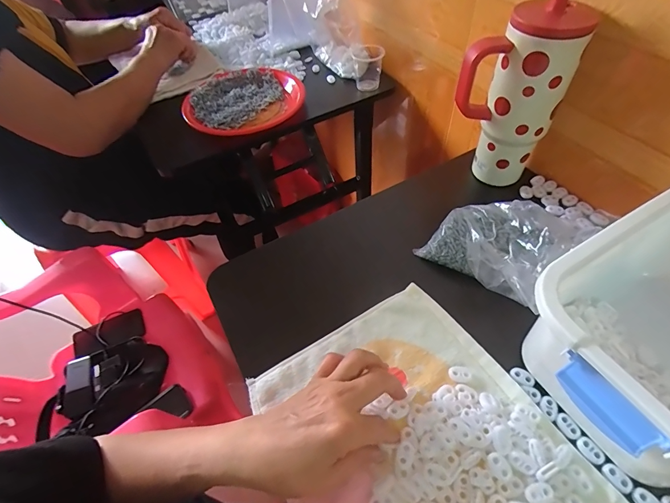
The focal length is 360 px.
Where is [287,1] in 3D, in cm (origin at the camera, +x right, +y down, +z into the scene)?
(-9.2, -48.5, 69.5)

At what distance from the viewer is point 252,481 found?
269 mm

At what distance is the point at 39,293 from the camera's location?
0.82 m

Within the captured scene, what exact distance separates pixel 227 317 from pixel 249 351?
0.231ft

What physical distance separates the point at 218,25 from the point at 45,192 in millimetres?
615

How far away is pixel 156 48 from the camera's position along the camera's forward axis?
809mm

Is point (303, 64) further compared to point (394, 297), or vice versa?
point (303, 64)

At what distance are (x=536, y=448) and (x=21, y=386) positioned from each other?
1.04m

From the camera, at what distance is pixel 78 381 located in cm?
84.5

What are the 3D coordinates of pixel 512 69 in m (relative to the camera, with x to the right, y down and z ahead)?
(0.203, -0.207, 0.408)

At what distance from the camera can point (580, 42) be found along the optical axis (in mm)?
374

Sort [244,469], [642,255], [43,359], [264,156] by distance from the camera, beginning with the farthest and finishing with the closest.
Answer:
[264,156], [43,359], [642,255], [244,469]

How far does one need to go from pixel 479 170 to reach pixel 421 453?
397 millimetres

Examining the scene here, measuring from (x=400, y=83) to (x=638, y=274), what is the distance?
55.0 cm

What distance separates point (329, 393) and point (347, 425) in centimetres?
3.2

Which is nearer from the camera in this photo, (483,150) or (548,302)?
(548,302)

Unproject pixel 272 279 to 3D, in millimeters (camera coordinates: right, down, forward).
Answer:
(-92, 40, 520)

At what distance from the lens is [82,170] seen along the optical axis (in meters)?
0.71

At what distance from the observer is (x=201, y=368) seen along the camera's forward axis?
0.90 metres

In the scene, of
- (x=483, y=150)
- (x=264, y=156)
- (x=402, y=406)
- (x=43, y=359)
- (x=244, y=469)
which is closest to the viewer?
(x=244, y=469)

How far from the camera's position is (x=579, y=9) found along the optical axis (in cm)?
37.9

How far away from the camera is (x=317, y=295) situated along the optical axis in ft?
1.84
